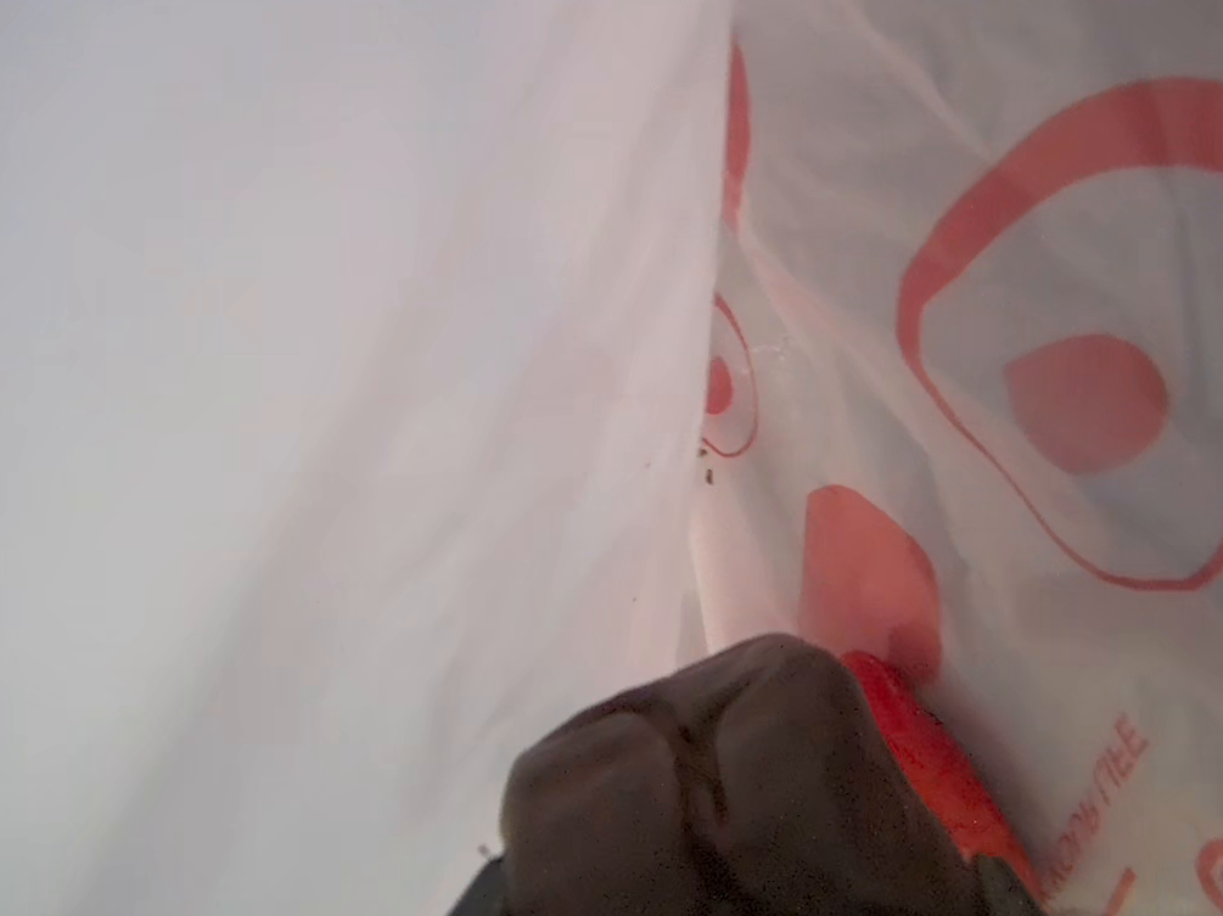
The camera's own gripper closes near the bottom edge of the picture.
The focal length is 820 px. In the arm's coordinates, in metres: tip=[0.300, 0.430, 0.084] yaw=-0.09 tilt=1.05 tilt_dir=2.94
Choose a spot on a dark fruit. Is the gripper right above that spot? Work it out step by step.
Dark fruit: at (700, 808)
Going straight down, the gripper lands at: (1116, 716)
Offset right in the image: about 0.010 m, after correcting for the viewing angle (in raw pixels, the point is left of the landing spot)
Offset up in the image: about 0.027 m, after correcting for the viewing angle (in raw pixels, the point is below the landing spot)
Image right, in the arm's axes = (cos(yaw), sin(yaw)) = (cos(-0.09), sin(-0.09)) = (0.996, -0.090)
Image up, in the arm's axes = (-sin(yaw), cos(yaw)) = (0.090, 0.996)
Move = offset right * image right + offset up * image up = 0.010 * (0.996, -0.090) + 0.027 * (0.090, 0.996) = (0.012, 0.026) m
Goal = tip + move = (0.300, 0.430) + (0.012, 0.026) = (0.312, 0.456) m
Length of the move = sqrt(0.012^2 + 0.026^2) = 0.029 m
Lined up (within 0.02 m)? 0.029 >= 0.02, so no
